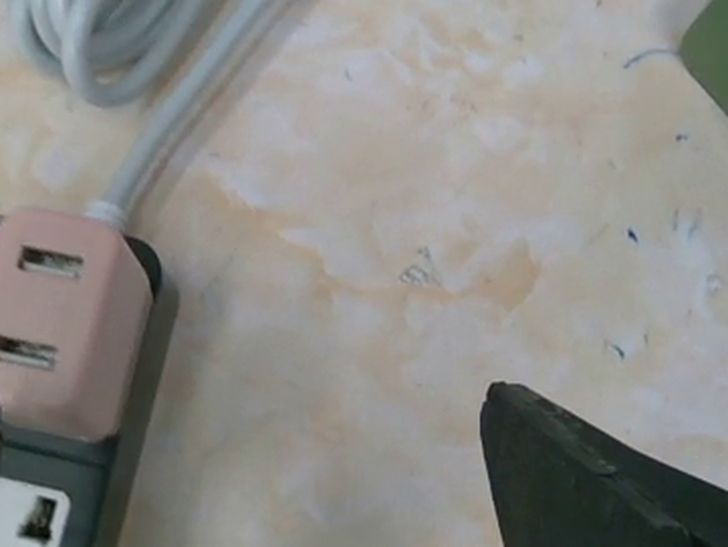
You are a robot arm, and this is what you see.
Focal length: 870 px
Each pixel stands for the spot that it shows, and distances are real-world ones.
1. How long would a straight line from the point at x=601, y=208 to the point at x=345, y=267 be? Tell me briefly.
Roughly 7.6 cm in a straight line.
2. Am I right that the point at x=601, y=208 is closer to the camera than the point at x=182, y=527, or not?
no
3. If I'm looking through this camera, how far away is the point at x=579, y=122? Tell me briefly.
Estimated at 26.8 cm.
